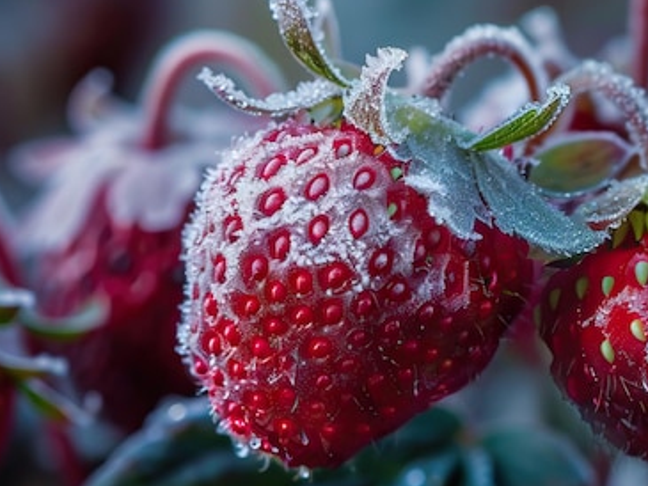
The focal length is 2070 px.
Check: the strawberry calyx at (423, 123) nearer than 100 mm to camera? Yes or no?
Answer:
no
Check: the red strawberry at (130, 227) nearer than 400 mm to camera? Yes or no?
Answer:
yes
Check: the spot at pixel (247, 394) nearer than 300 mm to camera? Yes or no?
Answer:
yes
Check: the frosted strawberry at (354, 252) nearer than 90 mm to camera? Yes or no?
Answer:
no
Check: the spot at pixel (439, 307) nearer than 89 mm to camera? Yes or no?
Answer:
no
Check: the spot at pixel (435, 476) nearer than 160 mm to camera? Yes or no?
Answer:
no
